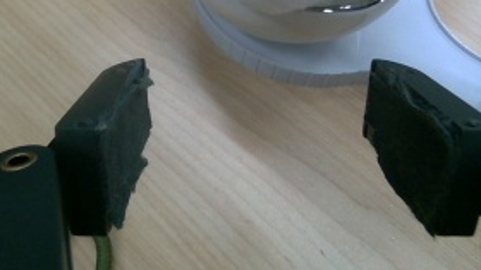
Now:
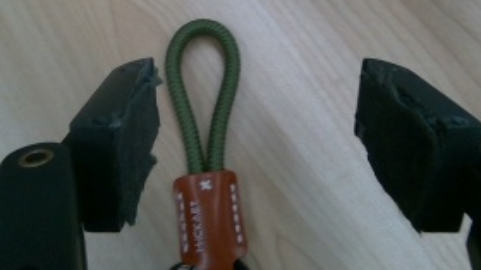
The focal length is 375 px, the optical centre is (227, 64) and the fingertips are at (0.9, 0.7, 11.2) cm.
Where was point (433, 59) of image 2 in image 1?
[283, 197]
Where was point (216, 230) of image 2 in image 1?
out of view
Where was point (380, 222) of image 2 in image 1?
out of view
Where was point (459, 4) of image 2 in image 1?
[296, 142]
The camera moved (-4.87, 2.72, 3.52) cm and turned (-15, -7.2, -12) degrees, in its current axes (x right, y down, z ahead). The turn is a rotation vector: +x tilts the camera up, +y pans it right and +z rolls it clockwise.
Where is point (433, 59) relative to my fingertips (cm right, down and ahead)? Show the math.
Same point in image 1: (283, 197)
Lens distortion: small
Corrected for the turn = (283, 197) rotated by (15, 7.2, 12) degrees = (309, 109)
Shift in x = 309 − 433 = -124 px
Pixels from centre = 309 − 227 = 82 px
Depth = (focal length × move right − pixels from centre × move ahead) / shift = (375 × (-4.87) − 82 × 3.52) / (-124) = (-1826.25 − 288.64) / (-124) = -2114.89 / (-124) = 17.1 cm
Right of the camera = (x − centre x) × depth / focal length = (433 − 227) × 17.1 / 375 = 9.4 cm
Down from the camera = (y − centre y) × depth / focal length = (59 − 64) × 17.1 / 375 = -0.2 cm
Offset = (right, down, depth) − fingertips = (9.4, -0.2, 17.1) − (0.9, 0.7, 11.2) = (8.5, -0.9, 5.9) cm
Between the fingers? no
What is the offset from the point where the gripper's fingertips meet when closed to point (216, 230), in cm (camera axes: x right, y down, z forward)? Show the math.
Same point in image 1: out of view, so can't triangulate
Estimated depth ≈ 14.1 cm
Right of the camera = (x − centre x) × depth / focal length = (216 − 227) × 14.1 / 375 = -0.4 cm
Down from the camera = (y − centre y) × depth / focal length = (230 − 64) × 14.1 / 375 = 6.2 cm
Offset = (right, down, depth) − fingertips = (-0.4, 6.2, 14.1) − (0.9, 0.7, 11.2) = (-1.3, 5.5, 2.9) cm
Between the fingers? no
